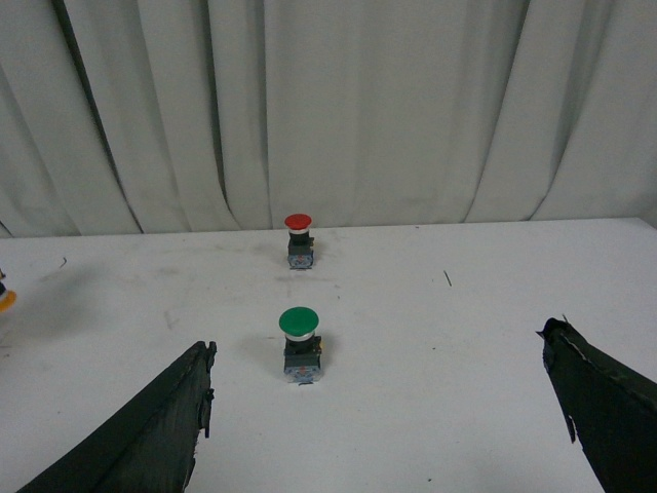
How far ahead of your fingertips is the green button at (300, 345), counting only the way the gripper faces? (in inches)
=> Approx. 8.6 inches.
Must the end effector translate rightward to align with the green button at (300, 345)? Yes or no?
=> No.
